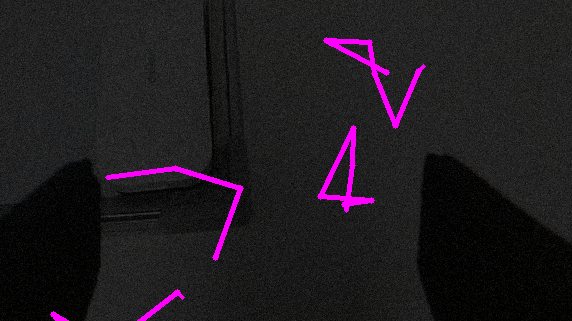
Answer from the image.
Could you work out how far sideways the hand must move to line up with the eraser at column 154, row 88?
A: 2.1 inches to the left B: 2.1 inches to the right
A
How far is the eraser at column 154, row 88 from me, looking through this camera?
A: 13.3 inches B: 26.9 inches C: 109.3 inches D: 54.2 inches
A
